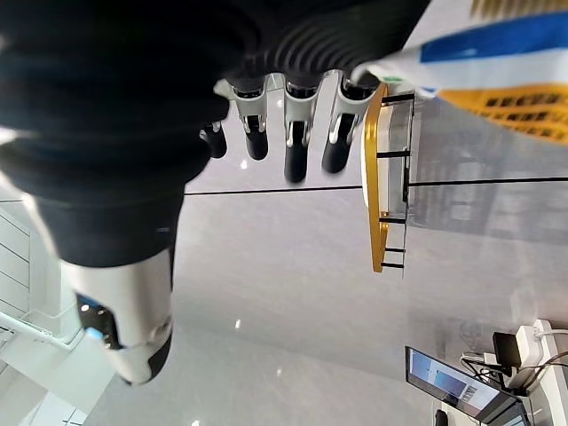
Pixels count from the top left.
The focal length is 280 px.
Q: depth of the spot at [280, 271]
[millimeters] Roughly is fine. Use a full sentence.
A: Relative to the camera, the spot at [280, 271] sits at a depth of 895 mm.
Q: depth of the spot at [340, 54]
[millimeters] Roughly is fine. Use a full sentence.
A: Relative to the camera, the spot at [340, 54] sits at a depth of 87 mm.
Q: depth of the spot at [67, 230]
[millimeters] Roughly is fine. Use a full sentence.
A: Relative to the camera, the spot at [67, 230] sits at a depth of 63 mm.
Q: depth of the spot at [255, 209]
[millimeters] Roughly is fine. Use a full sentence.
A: Relative to the camera, the spot at [255, 209] sits at a depth of 751 mm.
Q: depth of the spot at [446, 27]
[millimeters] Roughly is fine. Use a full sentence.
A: Relative to the camera, the spot at [446, 27] sits at a depth of 340 mm.
